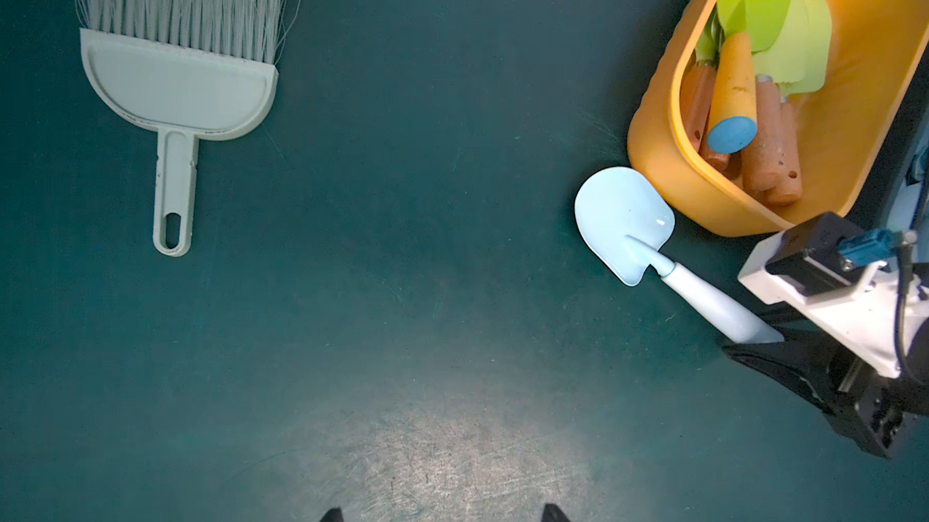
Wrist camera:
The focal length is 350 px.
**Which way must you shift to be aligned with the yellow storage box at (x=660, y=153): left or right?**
right

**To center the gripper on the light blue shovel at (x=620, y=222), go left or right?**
right

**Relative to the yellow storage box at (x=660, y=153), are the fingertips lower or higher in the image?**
lower

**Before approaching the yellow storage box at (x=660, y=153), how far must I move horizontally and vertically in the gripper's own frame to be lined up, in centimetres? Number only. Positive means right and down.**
[15.9, -6.9]

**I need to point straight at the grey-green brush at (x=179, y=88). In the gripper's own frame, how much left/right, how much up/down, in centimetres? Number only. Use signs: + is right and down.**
[-17.8, -10.7]

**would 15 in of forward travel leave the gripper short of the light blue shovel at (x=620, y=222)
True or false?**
false

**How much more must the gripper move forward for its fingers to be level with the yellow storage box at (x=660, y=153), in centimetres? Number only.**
21.0

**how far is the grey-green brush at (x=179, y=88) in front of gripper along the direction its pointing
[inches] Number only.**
8.2

